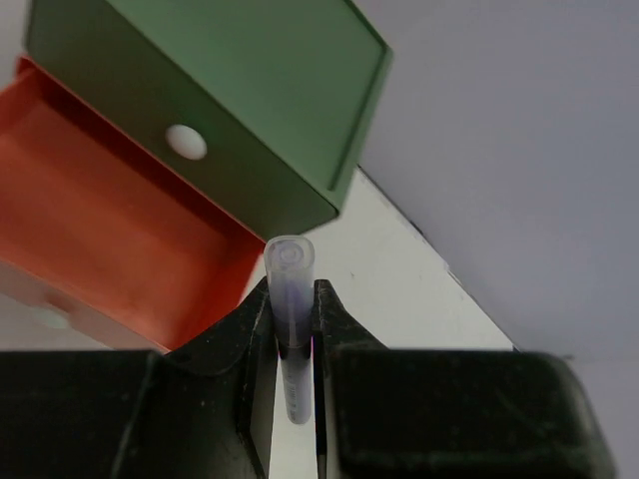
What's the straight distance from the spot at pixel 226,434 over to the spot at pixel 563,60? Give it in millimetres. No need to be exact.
562

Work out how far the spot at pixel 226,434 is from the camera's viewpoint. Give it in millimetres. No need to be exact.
62

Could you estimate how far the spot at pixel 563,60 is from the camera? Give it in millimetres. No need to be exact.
459

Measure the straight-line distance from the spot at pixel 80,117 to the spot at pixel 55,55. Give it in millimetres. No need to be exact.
95

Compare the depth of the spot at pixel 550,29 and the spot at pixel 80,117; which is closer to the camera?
spot at pixel 80,117

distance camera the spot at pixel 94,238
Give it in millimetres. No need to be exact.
275

